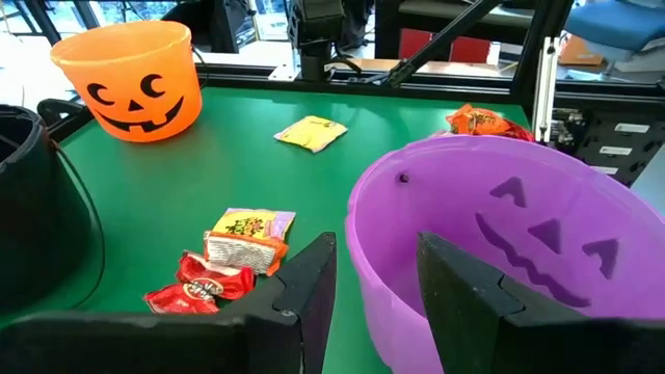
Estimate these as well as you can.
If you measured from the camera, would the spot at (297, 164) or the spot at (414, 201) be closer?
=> The spot at (414, 201) is in front.
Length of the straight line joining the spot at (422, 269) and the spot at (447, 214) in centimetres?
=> About 21.4cm apart.
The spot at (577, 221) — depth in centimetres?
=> 23.6cm, roughly.
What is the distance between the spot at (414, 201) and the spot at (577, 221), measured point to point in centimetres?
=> I get 11.6cm.
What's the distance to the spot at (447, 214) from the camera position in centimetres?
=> About 30.0cm.
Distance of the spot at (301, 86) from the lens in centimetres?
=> I'd estimate 61.3cm.
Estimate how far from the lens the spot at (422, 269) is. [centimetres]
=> I'd say 9.9cm.
